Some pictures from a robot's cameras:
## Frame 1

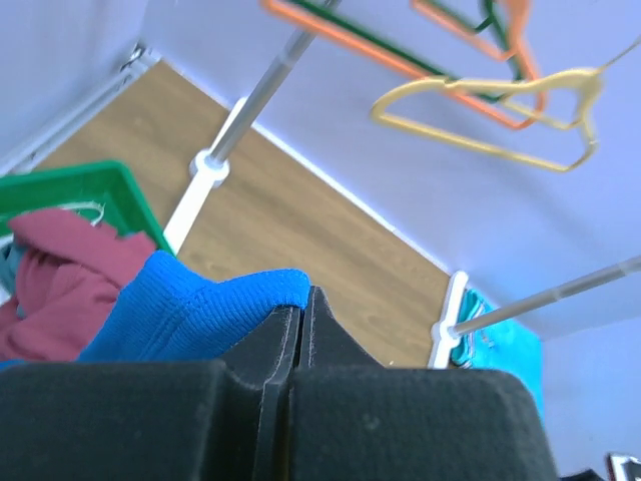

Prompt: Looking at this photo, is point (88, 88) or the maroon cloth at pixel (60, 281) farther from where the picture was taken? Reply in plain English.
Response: Probably point (88, 88).

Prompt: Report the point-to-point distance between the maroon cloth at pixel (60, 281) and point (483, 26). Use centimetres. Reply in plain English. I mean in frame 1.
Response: I'd say 51.3 centimetres.

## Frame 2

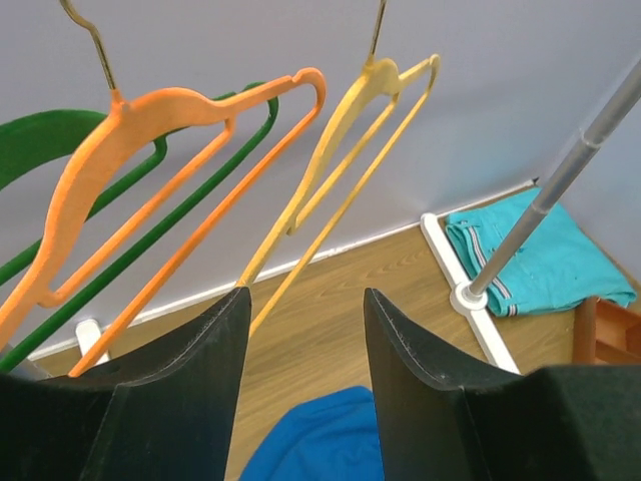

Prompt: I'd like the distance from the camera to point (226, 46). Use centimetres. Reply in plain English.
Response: The depth is 36.0 centimetres.

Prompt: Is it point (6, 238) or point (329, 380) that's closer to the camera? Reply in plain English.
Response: Point (6, 238) sits closer.

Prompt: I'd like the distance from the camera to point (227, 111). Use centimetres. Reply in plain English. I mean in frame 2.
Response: About 22.7 centimetres.

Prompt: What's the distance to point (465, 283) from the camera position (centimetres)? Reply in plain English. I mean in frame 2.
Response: About 67.5 centimetres from the camera.

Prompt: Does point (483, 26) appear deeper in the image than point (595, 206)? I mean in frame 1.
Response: nope

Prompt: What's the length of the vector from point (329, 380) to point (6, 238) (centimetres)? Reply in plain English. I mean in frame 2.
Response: approx 43.6 centimetres

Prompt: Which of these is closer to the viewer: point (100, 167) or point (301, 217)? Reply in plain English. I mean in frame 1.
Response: Point (100, 167) is the nearer one.

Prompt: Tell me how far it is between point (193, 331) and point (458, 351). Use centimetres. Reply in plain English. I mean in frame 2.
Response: roughly 6.3 centimetres

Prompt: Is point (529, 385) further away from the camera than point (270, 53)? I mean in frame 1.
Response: yep

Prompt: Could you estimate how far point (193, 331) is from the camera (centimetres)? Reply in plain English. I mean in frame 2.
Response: Around 9.9 centimetres.

